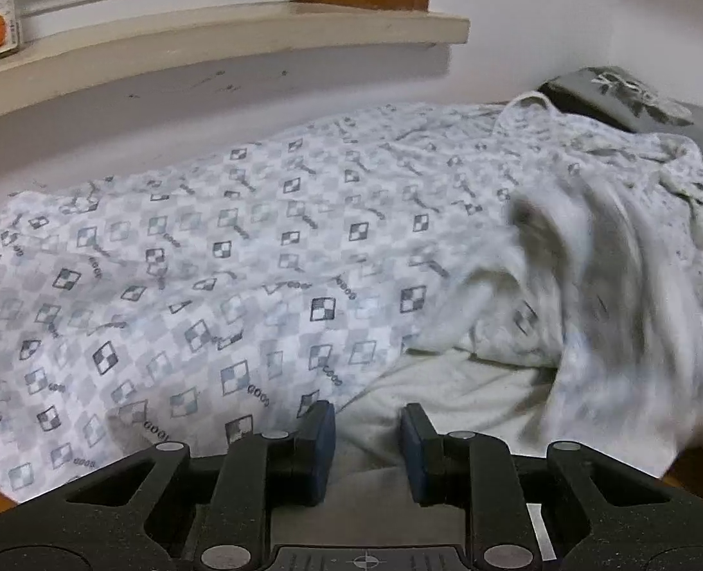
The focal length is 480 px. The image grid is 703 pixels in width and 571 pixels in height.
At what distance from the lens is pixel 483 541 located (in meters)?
0.062

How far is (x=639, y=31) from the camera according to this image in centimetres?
69.6

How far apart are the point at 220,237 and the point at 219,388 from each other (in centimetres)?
9.2

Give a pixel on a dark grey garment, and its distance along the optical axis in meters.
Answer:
[671,117], 0.528 meters

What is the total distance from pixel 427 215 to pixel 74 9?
1.074 ft

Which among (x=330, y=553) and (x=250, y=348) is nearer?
(x=330, y=553)

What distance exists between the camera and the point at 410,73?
45.8 cm

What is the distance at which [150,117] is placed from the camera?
12.18 inches

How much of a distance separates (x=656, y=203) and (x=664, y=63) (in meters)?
0.604

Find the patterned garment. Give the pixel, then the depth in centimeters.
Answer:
(201,283), 20.9 centimeters

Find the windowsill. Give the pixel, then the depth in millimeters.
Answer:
(228,33), 277 millimeters

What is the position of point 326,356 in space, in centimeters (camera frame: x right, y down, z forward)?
(-1.0, 2.7, 18.2)

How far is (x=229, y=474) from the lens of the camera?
8.4cm

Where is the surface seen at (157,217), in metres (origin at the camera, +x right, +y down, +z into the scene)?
(-0.097, -0.034, 0.225)

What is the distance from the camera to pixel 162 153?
33.1cm

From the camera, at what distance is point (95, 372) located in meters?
0.160

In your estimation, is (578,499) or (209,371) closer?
(578,499)

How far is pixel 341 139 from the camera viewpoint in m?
0.299

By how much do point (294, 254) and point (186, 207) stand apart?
64 mm

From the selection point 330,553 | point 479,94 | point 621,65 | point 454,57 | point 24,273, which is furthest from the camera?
point 621,65
